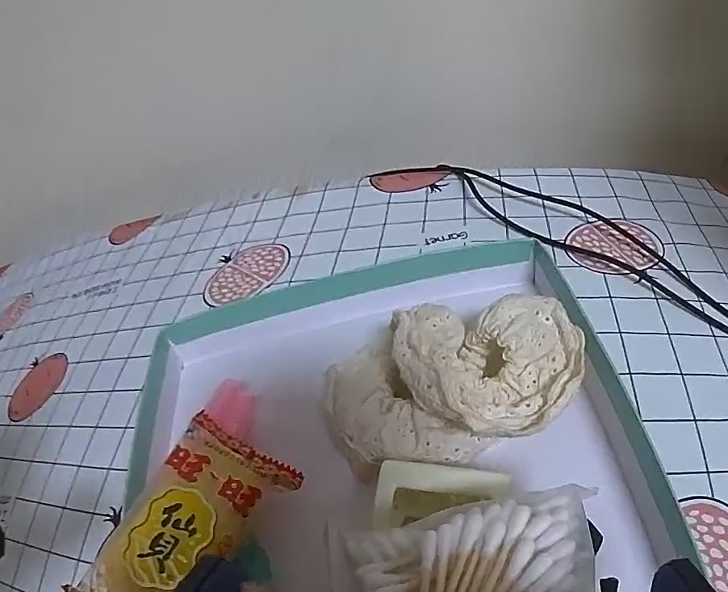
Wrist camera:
What's the camera depth reading for the point at [571, 214]?
[1] 61.4 cm [2] 33.2 cm
Answer: [2]
am i right that the cream clip at [433, 492] is further from camera than the point at [54, 502]
[1] No [2] Yes
Answer: [1]
Report the depth value at the point at [302, 347].
[1] 28.1 cm [2] 18.0 cm [3] 68.7 cm [4] 44.0 cm
Answer: [1]
please estimate depth for the yellow snack packet at [190, 516]
[1] 33.2 cm [2] 15.9 cm [3] 3.7 cm [4] 7.7 cm
Answer: [2]
Does the pink roll at [235, 403] lie farther from the camera than the point at [146, 241]?
[1] Yes [2] No
Answer: [2]
i need the depth for the point at [282, 455]
[1] 23.0 cm [2] 38.7 cm
Answer: [1]
